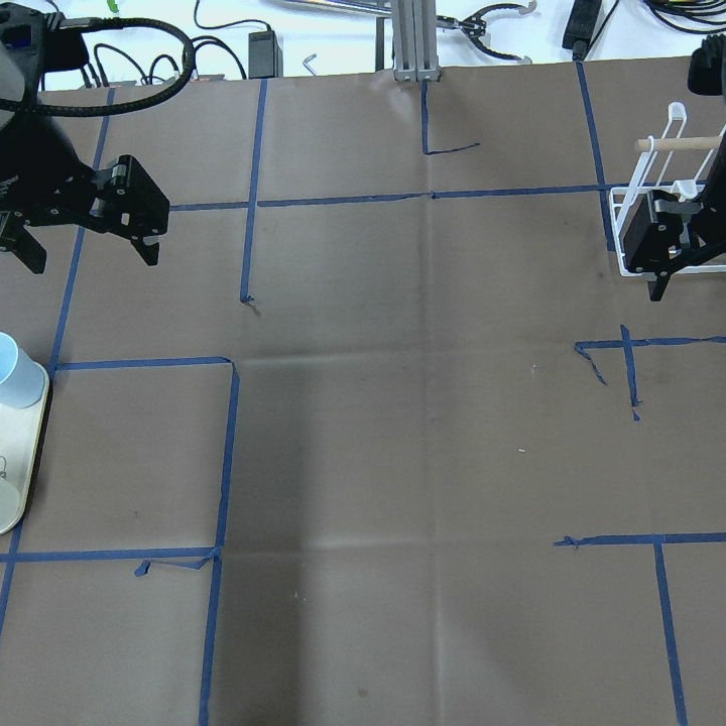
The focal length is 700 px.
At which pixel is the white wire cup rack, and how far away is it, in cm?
(672, 165), 97.5 cm
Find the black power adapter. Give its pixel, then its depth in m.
(264, 53), 1.212 m
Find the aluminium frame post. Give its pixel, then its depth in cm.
(414, 54), 102.7 cm
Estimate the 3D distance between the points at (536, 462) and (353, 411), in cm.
22.8
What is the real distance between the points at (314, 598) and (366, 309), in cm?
36.0
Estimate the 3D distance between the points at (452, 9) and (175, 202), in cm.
61.0
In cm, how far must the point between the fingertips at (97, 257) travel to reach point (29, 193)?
13.0
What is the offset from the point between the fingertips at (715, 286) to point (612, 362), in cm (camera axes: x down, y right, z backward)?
5.8, 1.4, -32.8
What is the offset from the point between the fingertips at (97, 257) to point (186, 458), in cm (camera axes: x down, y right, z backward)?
19.9, -1.9, -27.9
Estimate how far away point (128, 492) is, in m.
0.83
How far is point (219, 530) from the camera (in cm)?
80.3
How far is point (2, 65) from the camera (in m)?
0.39
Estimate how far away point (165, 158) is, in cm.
103.9
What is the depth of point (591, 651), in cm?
73.6
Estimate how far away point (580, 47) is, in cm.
116.3
